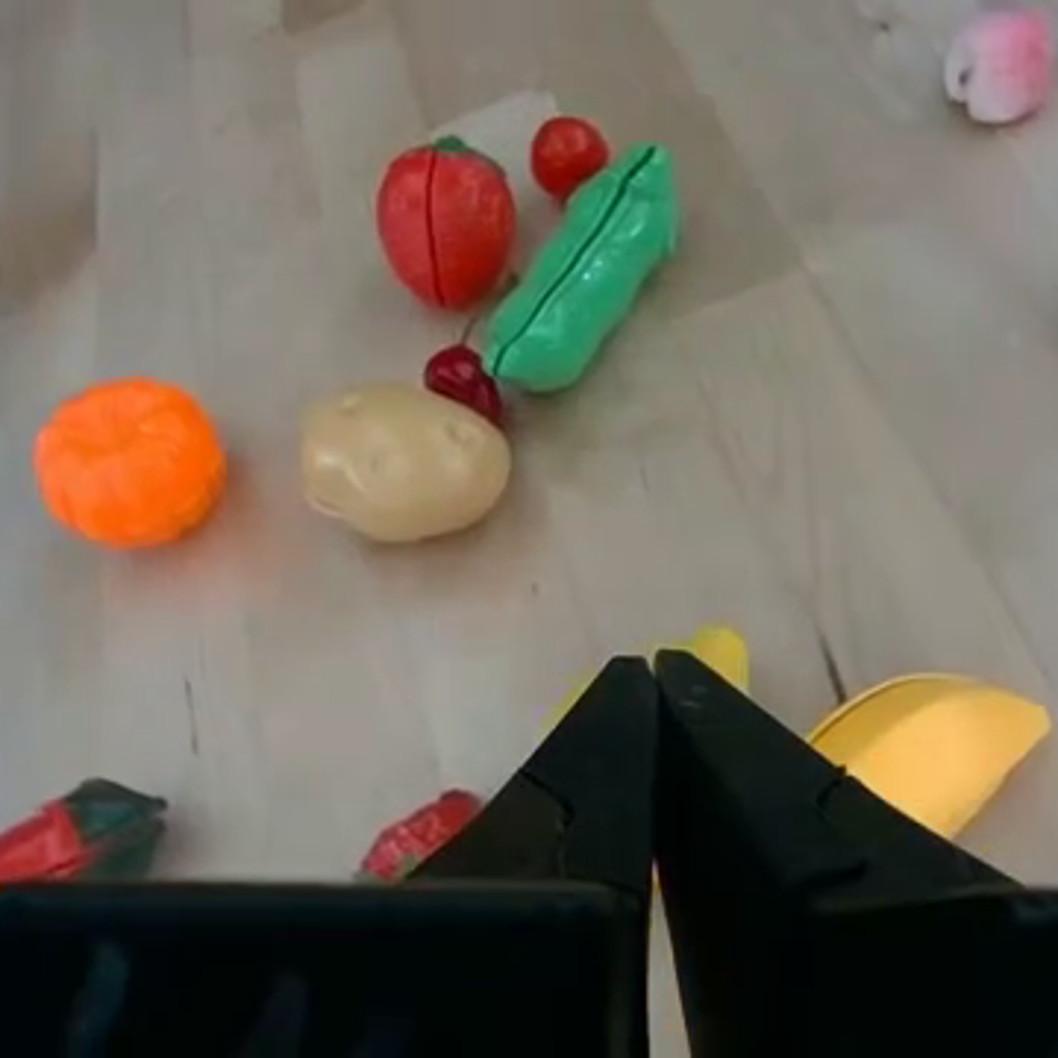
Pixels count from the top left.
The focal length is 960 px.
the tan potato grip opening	6 centimetres
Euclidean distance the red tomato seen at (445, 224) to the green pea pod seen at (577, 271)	5 centimetres
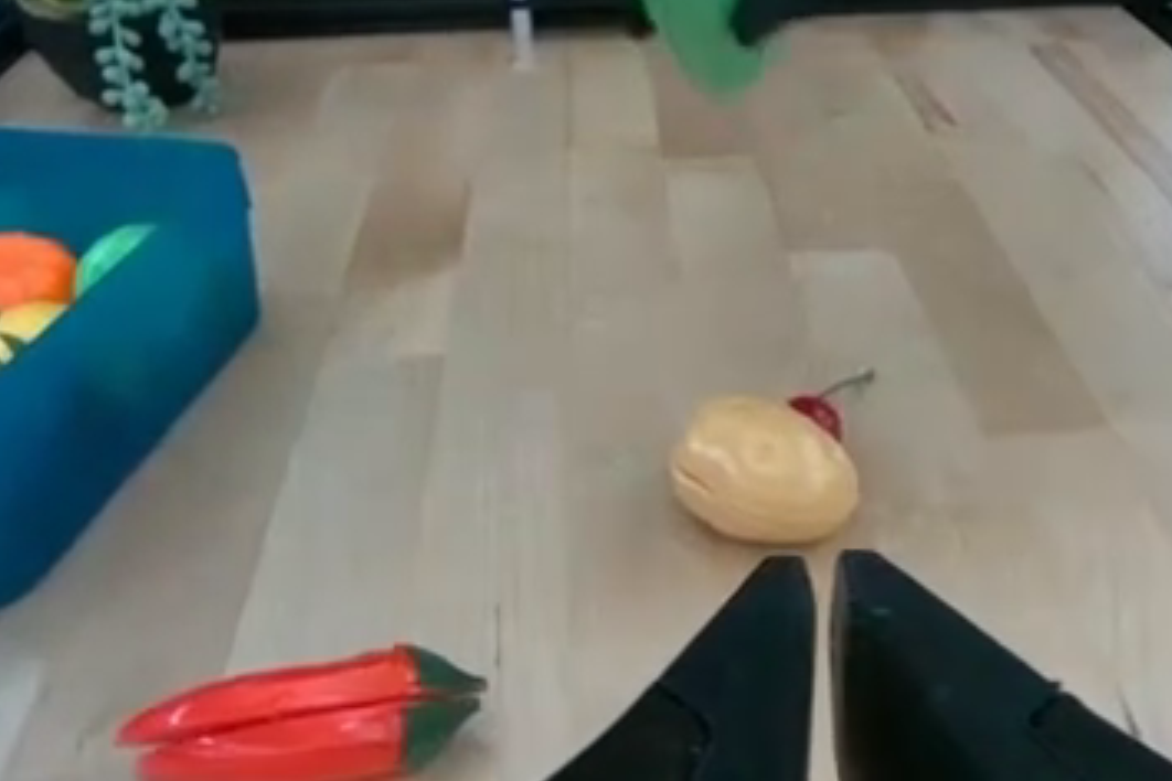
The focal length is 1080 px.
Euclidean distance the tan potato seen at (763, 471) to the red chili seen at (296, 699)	14 centimetres
